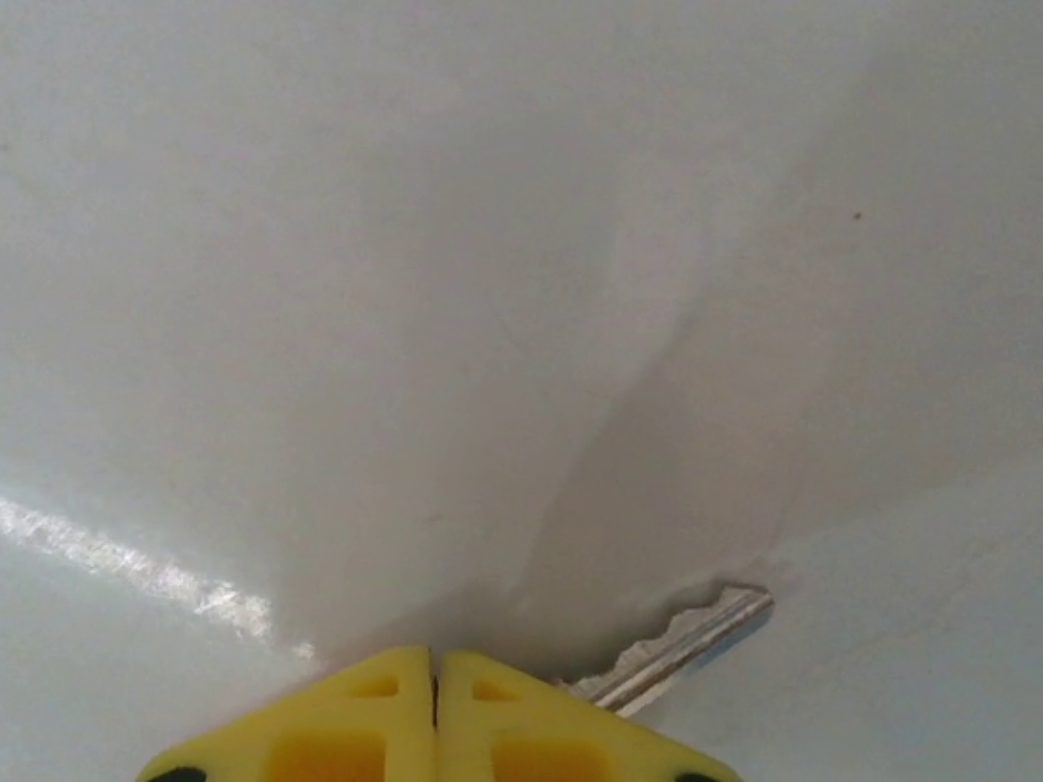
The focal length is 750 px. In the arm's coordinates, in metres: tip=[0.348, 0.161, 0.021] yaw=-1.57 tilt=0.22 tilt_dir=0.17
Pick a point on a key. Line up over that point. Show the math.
Key: at (683, 645)
Where the gripper would land: (441, 656)
Offset right in the image ≈ 0.032 m
Offset up in the image ≈ 0.003 m
Image right, in the arm's axes = (cos(yaw), sin(yaw)) = (cos(-1.57), sin(-1.57)) = (0.001, -1.000)
Image up, in the arm's axes = (-sin(yaw), cos(yaw)) = (1.000, 0.001)
Move = offset right * image right + offset up * image up = 0.032 * (0.001, -1.000) + 0.003 * (1.000, 0.001) = (0.003, -0.032) m
Target = tip + move = (0.348, 0.161) + (0.003, -0.032) = (0.351, 0.129) m
Distance to move = sqrt(0.003^2 + (-0.032)^2) = 0.032 m
Lined up already (within 0.02 m)? 0.032 >= 0.02, so no
